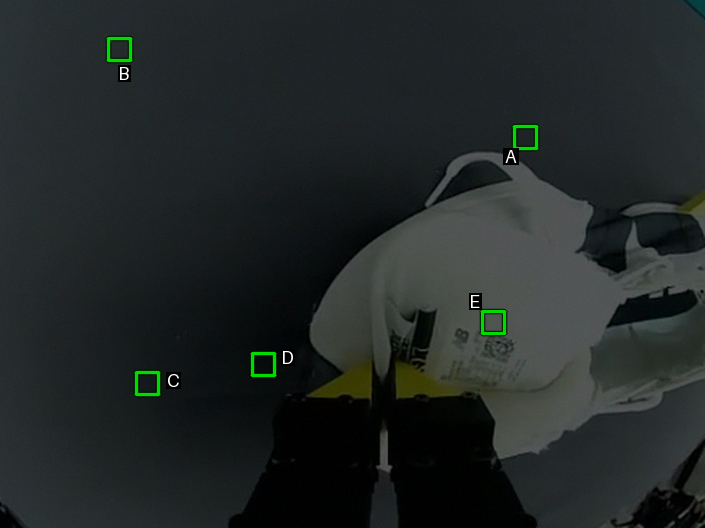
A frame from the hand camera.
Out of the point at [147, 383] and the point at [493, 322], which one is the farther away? The point at [147, 383].
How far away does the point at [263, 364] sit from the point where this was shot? It's about 16.3cm away.
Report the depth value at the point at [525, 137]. I'd say 15.9cm.
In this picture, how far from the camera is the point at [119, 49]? Roughly 12.5cm from the viewpoint.
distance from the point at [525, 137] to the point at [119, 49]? 23.2cm
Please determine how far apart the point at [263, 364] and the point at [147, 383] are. Roughly 7.3cm.
